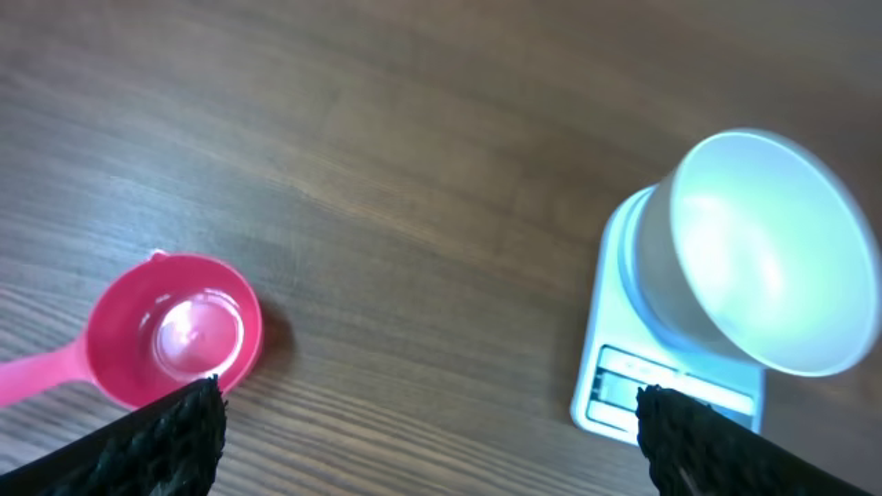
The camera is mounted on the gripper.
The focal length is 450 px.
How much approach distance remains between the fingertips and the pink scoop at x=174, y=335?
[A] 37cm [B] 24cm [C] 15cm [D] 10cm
C

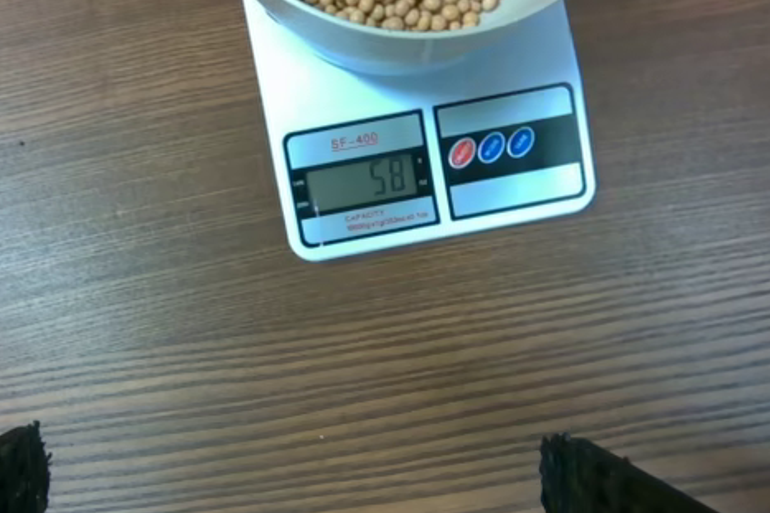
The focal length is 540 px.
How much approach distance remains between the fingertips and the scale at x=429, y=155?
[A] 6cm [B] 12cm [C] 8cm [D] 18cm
D

